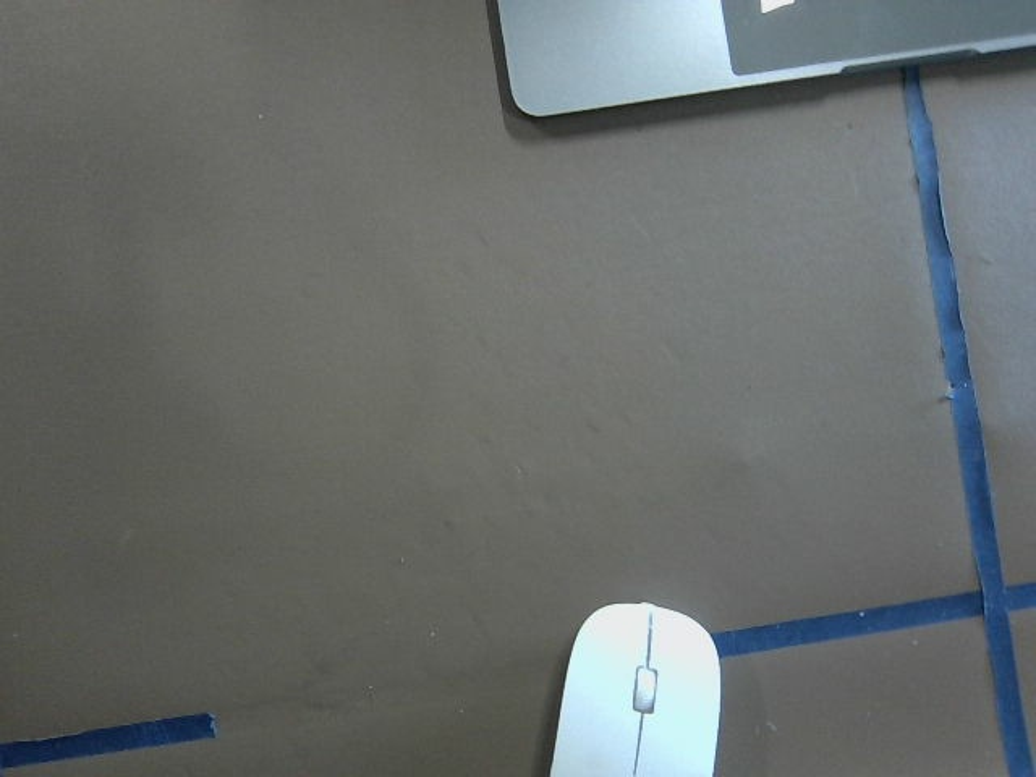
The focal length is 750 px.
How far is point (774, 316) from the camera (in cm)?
29.3
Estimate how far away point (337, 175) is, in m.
0.295
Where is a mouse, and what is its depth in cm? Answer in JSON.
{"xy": [638, 716], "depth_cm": 26.5}
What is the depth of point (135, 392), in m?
0.293
